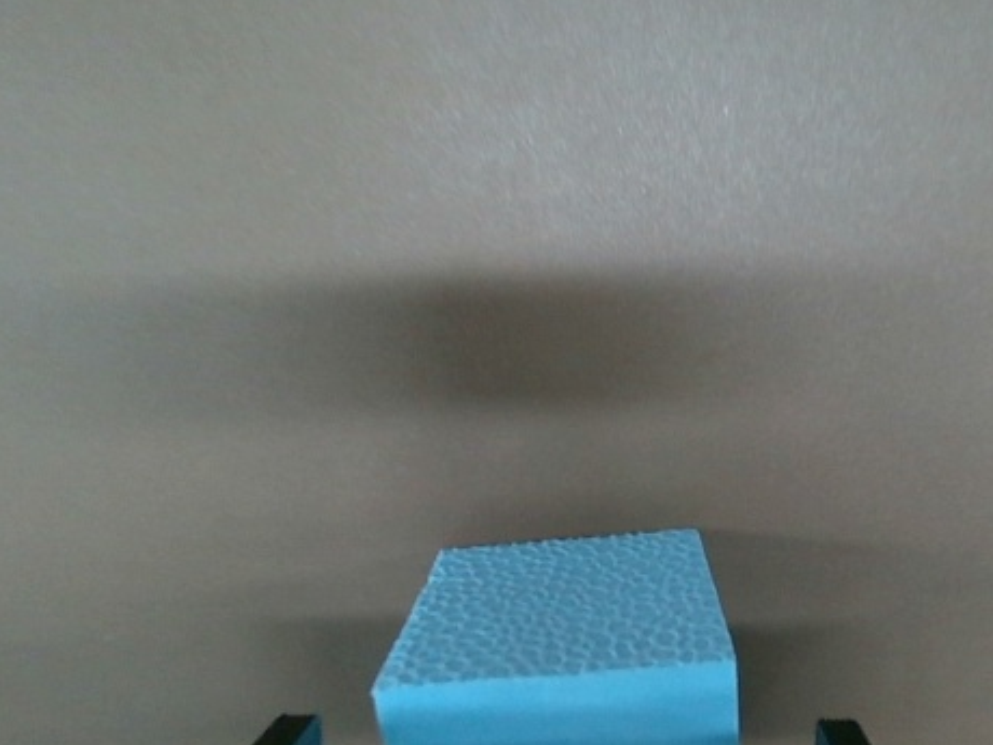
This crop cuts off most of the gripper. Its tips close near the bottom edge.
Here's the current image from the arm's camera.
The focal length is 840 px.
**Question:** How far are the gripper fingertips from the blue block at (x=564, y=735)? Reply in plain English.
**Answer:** Looks like 3.3 cm.

